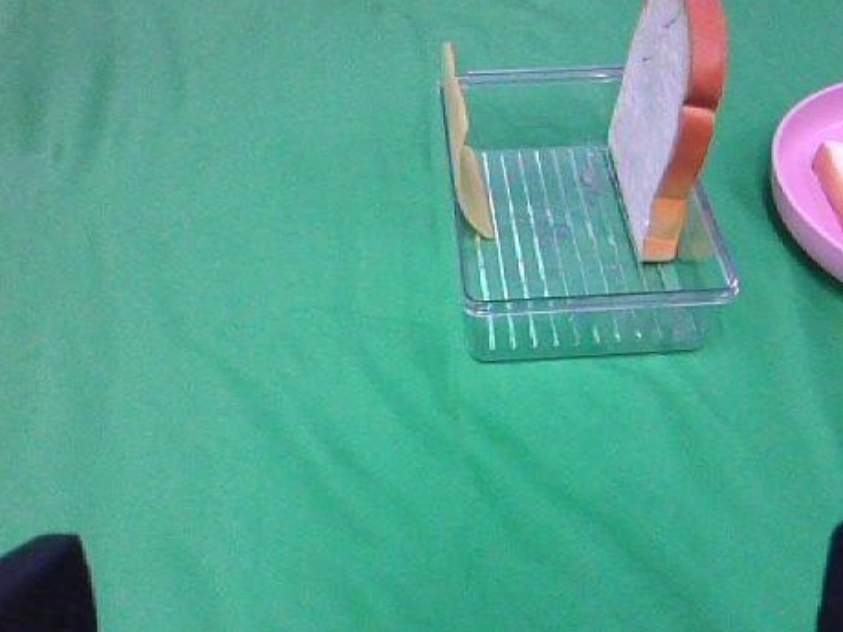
From the hand's current position, the tray @ (616, 303) is to the right.
The gripper's remaining advance to be level with the tray @ (616, 303) is 315 mm.
